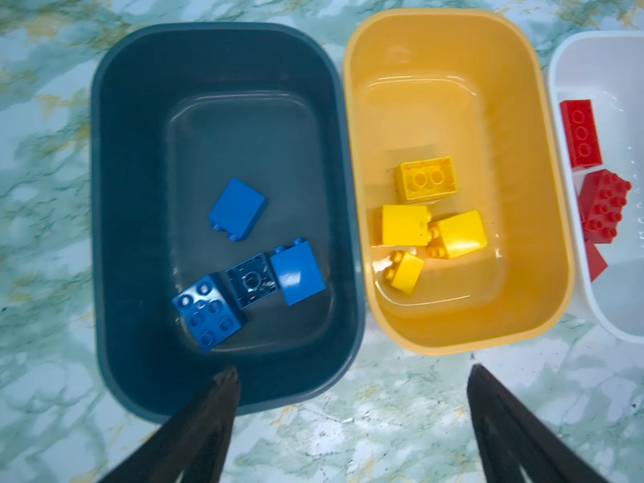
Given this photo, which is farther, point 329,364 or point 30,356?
point 30,356

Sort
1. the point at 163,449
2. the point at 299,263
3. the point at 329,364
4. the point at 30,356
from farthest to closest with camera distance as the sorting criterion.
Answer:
the point at 30,356, the point at 299,263, the point at 329,364, the point at 163,449

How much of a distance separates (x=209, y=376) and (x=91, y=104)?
0.192 m

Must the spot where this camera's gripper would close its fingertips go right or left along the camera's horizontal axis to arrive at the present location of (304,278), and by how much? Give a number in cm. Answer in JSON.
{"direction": "left", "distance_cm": 2.2}

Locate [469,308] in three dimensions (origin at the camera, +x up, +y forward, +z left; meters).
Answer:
(-0.058, 0.241, -0.138)

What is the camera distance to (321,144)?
24.8 cm

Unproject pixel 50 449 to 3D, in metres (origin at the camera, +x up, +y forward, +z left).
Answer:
(-0.148, 0.243, 0.206)

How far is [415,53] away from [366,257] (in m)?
0.184

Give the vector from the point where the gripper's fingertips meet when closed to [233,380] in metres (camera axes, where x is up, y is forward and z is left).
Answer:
(0.001, 0.003, 0.039)

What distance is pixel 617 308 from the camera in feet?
0.807

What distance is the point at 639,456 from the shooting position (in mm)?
248

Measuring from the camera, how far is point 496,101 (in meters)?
0.238

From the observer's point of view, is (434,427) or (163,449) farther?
(434,427)

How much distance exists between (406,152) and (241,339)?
8.65 inches

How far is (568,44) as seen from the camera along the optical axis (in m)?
0.198

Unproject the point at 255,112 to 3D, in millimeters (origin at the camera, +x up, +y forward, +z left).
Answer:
(112, 251, 60)

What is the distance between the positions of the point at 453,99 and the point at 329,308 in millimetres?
228

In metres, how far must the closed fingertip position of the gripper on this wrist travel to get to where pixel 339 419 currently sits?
0.181

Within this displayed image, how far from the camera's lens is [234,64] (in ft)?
0.719

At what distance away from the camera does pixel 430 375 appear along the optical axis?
24.9 cm

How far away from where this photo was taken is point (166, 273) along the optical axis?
0.240 meters

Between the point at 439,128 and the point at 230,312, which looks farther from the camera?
the point at 439,128

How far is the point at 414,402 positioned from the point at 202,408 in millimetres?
225

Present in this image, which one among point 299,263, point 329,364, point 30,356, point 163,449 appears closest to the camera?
point 163,449

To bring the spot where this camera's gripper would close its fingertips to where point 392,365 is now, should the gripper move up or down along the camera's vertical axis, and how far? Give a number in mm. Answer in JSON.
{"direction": "down", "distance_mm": 61}

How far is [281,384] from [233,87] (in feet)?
0.757

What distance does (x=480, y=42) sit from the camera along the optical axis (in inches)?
8.41
